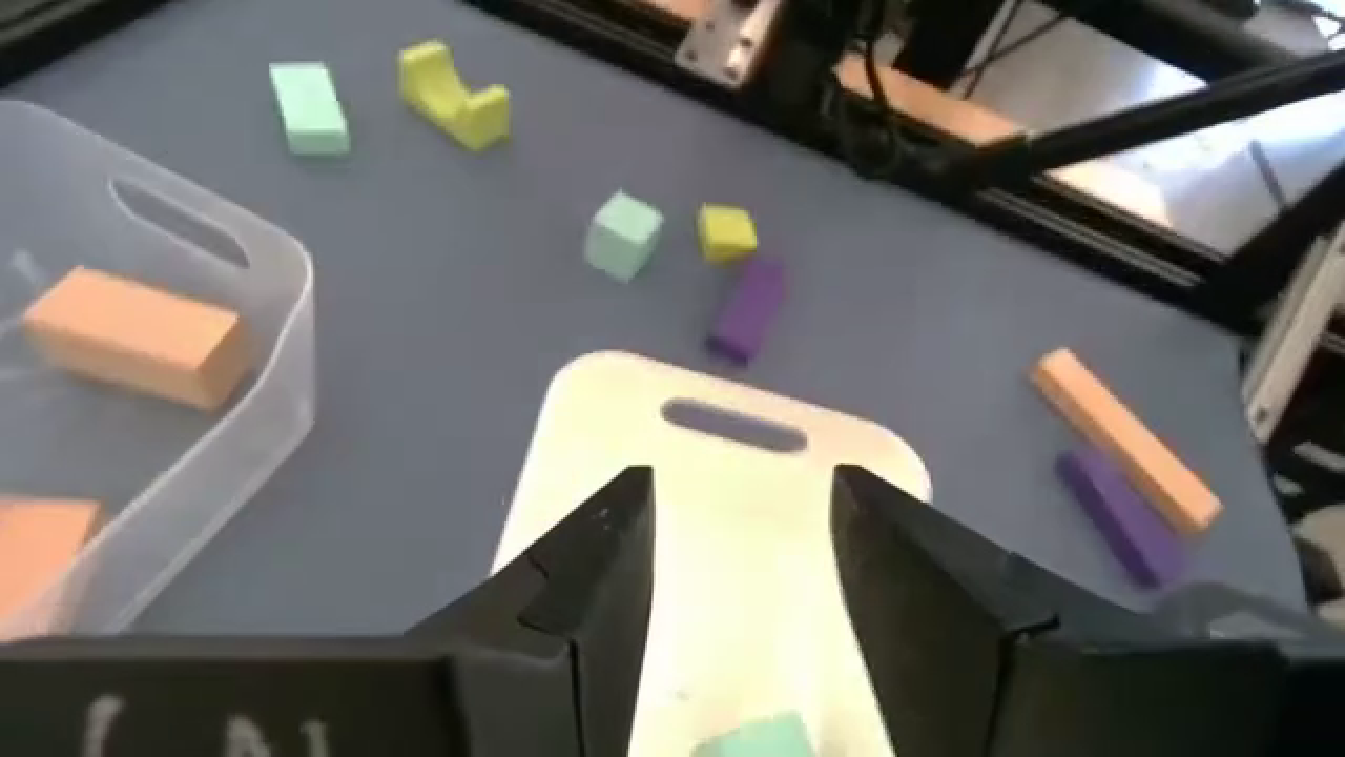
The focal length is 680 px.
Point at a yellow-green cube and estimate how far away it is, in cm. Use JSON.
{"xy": [726, 223], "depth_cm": 39.6}
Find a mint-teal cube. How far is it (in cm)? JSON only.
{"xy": [627, 221], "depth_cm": 35.3}
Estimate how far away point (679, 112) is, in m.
0.47
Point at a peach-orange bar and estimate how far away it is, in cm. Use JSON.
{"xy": [1066, 381], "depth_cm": 39.6}
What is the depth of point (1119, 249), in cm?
49.7
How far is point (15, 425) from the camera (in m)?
0.25
